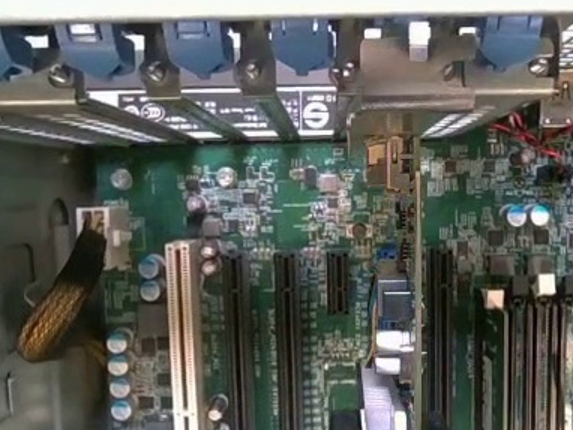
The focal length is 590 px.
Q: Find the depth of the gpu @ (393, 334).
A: 14.5 centimeters
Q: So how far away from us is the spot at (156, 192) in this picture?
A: 24.1 centimeters
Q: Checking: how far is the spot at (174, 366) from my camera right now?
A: 23.1 centimeters
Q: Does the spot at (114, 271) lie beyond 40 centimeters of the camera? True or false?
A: False
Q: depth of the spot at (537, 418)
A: 23.1 centimeters
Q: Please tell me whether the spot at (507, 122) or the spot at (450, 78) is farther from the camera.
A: The spot at (507, 122)
